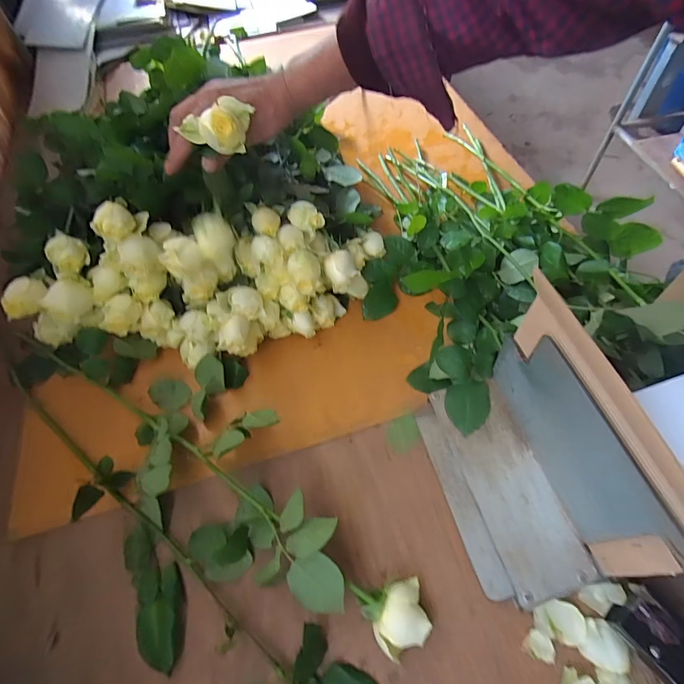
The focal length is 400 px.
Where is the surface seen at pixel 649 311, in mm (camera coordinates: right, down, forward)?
(270, -27, 331)

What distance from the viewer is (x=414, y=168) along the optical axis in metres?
0.665

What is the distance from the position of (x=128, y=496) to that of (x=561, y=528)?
45.1cm

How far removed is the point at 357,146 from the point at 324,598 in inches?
27.69

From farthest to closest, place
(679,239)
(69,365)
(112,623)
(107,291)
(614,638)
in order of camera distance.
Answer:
(679,239), (69,365), (107,291), (112,623), (614,638)

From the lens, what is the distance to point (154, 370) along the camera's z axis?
21.01 inches

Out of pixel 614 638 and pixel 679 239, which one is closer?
pixel 614 638

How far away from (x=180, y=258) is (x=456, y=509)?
0.389m

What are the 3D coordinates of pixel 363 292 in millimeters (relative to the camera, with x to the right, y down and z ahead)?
(33, -69, 550)

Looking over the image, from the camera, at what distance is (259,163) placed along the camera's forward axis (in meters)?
0.563

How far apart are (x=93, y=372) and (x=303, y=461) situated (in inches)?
10.93

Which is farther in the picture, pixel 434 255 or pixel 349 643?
pixel 434 255

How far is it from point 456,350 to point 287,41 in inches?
36.58

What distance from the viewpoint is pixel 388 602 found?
35.9cm

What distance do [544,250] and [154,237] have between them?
0.452 metres

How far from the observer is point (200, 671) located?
38.0 centimetres

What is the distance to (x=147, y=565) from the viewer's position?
418 mm

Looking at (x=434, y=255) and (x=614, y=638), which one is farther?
(x=434, y=255)

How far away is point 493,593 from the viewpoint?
1.193 ft

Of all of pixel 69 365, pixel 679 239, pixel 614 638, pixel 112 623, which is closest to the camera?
pixel 614 638

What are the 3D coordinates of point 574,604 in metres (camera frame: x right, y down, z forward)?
(0.217, 0.243, 0.364)

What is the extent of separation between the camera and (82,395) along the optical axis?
1.722ft

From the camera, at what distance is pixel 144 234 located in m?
0.467
